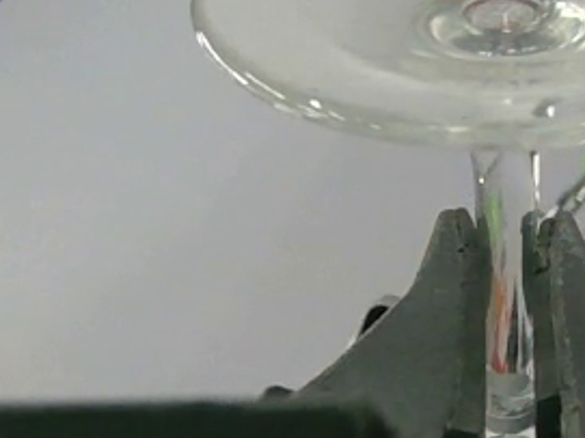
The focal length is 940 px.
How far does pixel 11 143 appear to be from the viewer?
0.927 m

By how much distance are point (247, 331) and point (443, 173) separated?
0.217m

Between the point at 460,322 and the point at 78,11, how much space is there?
0.902m

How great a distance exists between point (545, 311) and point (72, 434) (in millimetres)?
70

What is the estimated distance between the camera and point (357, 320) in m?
0.829

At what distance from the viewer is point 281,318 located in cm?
84.2

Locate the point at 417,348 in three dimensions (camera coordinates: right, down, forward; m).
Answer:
(0.012, 0.013, 0.092)

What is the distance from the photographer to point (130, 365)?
858 mm

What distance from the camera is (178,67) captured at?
3.002 ft

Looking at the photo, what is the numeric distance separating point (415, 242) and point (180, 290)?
207 mm

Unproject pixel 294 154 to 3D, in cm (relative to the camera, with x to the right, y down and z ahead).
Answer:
(0.5, -5.9, 87.4)

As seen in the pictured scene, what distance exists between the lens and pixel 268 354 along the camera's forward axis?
2.746ft

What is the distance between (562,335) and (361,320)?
29.20 inches

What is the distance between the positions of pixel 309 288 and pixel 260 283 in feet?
0.143

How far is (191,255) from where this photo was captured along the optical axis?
34.26 inches

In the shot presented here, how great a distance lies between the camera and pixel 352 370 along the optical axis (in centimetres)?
8.9

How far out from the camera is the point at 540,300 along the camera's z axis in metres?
0.103

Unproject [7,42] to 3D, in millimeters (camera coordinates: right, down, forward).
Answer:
(-259, -169, 954)
